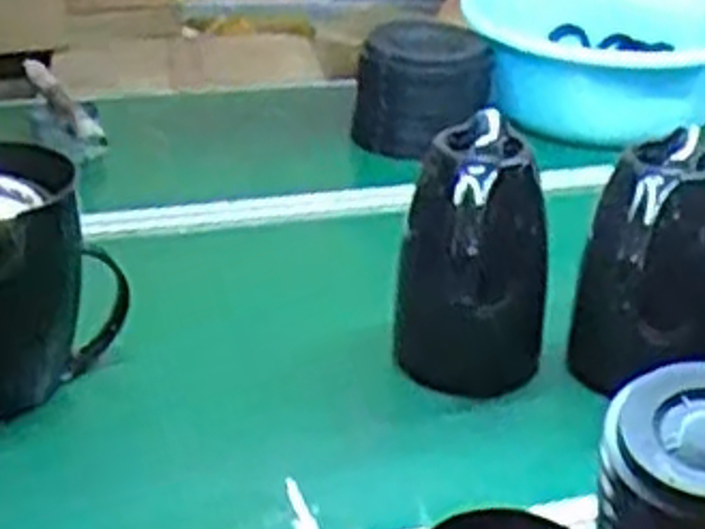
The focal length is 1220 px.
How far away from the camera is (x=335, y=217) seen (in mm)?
1211

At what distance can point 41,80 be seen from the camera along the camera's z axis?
1414mm

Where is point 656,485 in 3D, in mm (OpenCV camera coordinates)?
(174, 127, 687)

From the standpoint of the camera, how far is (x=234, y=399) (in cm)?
110.7

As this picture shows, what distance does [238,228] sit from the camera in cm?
120.5

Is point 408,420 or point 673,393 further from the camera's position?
point 408,420

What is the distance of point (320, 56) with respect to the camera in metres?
2.415

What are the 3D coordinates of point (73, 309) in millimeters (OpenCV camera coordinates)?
(-223, 36, 1012)

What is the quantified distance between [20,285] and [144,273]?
204 mm

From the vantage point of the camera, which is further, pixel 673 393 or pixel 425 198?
pixel 425 198

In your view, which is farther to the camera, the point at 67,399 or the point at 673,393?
the point at 67,399

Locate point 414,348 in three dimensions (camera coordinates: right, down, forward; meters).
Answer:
(0.055, 0.074, 1.090)

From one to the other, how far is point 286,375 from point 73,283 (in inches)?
8.71

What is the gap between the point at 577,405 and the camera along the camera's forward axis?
1.065 meters

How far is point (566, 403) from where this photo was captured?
1.059 m

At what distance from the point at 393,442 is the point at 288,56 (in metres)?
1.354

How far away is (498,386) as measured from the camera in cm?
112.9

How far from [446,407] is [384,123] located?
0.485 meters

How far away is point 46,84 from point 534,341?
0.648m

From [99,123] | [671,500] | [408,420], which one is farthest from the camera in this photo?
[99,123]

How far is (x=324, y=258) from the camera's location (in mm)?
1185

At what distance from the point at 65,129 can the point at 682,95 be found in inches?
29.46

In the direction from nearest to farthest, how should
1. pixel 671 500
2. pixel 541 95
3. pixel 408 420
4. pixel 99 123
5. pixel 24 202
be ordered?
pixel 671 500 → pixel 24 202 → pixel 408 420 → pixel 99 123 → pixel 541 95
